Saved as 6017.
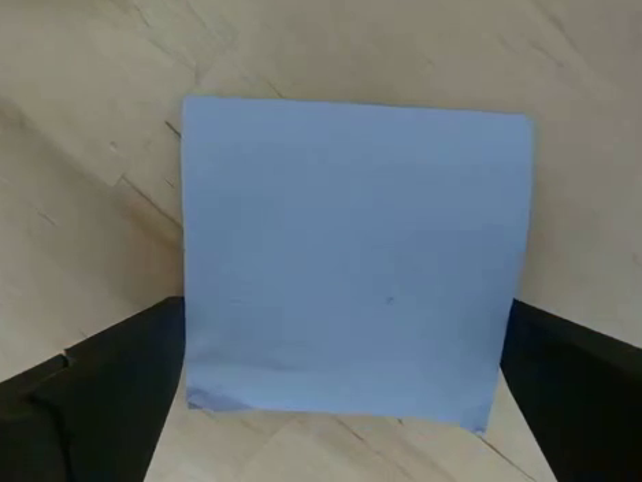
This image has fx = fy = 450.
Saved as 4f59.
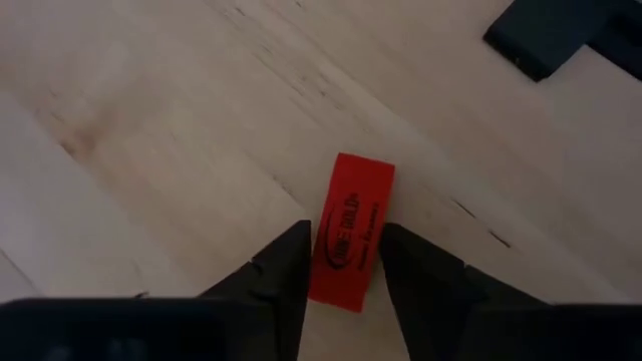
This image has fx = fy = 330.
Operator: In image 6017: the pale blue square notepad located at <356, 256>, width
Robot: 3.0 inches
